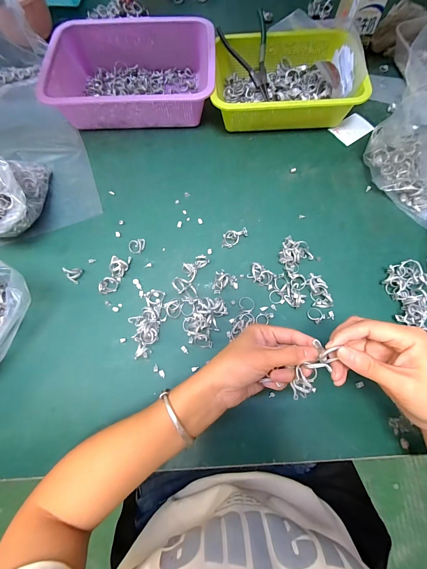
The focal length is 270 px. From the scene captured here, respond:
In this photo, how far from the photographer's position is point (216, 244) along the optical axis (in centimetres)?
42.4

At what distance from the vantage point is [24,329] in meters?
0.376

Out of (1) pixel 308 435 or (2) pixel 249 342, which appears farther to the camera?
(1) pixel 308 435

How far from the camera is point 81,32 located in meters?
0.522

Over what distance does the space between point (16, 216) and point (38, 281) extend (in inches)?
3.83

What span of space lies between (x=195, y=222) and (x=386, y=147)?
1.155ft

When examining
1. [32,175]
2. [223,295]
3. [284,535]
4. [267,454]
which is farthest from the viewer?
[32,175]

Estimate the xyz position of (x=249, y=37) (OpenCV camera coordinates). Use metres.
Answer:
(0.068, -0.465, 0.499)

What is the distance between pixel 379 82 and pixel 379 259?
0.418 m

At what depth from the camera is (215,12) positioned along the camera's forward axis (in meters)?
0.674

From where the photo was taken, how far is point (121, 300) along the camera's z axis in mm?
398

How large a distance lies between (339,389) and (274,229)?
25.1cm

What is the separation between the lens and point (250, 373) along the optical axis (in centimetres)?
25.4

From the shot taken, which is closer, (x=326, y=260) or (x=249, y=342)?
(x=249, y=342)

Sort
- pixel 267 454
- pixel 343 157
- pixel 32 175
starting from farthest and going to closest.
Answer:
pixel 343 157 → pixel 32 175 → pixel 267 454

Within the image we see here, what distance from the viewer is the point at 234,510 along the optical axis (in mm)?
244

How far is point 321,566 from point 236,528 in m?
0.066

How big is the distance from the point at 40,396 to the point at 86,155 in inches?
16.32

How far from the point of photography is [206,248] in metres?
0.421

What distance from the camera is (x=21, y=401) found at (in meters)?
0.355

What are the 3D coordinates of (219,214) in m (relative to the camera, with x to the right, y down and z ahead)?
(0.010, -0.117, 0.445)

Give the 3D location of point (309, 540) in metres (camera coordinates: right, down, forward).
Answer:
(0.078, 0.208, 0.216)
